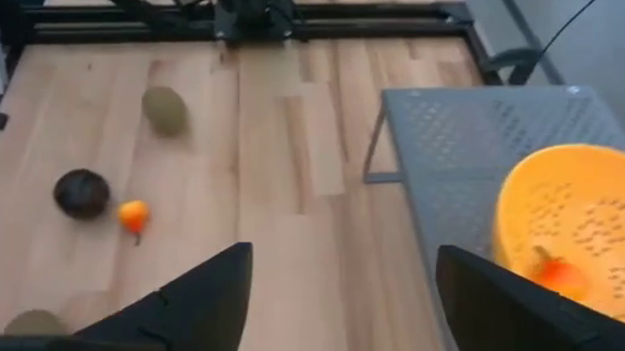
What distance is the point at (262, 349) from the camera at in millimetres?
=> It's about 397 millimetres away.
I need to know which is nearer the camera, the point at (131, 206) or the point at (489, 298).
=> It looks like the point at (489, 298) is nearer.
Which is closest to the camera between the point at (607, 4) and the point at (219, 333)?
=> I'd say the point at (219, 333).
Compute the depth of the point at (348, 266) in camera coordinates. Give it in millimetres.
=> The point at (348, 266) sits about 452 millimetres away.
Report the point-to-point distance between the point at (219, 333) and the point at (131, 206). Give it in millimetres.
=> roughly 419 millimetres
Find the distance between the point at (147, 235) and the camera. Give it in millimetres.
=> I'd estimate 462 millimetres.
